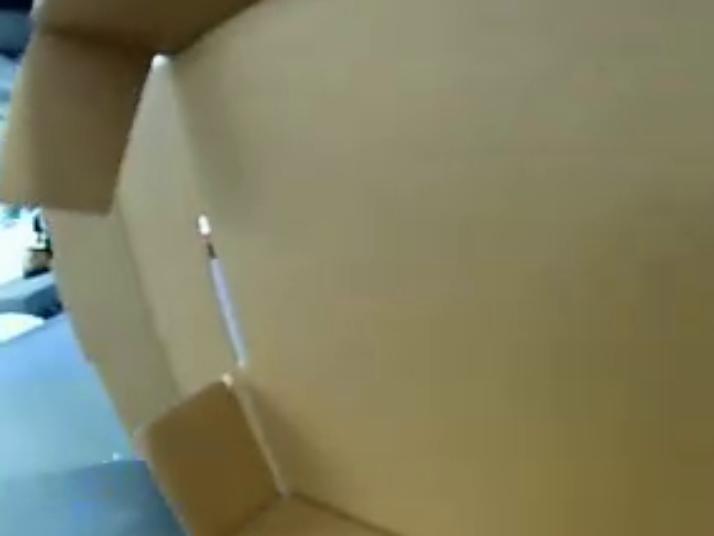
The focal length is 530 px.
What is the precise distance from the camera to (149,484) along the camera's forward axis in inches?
7.30

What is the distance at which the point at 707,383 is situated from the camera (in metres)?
0.067

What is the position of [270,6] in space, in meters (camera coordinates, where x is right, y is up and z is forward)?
(-0.021, 0.060, 0.109)

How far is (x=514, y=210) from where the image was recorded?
85 millimetres

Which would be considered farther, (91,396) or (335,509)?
(91,396)

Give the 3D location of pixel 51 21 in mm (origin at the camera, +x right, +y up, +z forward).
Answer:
(-73, 62, 101)

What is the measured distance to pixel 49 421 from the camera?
0.271 m

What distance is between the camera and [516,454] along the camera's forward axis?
9.8cm

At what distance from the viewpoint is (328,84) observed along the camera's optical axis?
0.104 m

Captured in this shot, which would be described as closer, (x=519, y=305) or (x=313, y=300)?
(x=519, y=305)

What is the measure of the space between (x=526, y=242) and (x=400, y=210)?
26 millimetres

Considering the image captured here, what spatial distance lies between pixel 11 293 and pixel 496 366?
4.873 feet

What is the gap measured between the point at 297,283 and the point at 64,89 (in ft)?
0.258

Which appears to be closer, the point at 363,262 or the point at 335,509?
the point at 363,262

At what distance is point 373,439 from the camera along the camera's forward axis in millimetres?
126

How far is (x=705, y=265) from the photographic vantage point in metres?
0.065

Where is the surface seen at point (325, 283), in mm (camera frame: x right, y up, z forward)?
(-7, -3, 121)

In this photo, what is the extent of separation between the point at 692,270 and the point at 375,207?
0.060 meters

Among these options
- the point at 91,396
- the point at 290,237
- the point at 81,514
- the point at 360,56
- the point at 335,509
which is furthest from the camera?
the point at 91,396

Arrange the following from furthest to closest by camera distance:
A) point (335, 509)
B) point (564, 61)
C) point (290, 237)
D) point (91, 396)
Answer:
point (91, 396)
point (335, 509)
point (290, 237)
point (564, 61)

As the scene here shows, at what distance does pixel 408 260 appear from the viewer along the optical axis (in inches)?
4.03

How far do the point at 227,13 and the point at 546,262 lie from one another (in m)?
0.094

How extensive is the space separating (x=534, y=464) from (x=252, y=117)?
0.100 metres
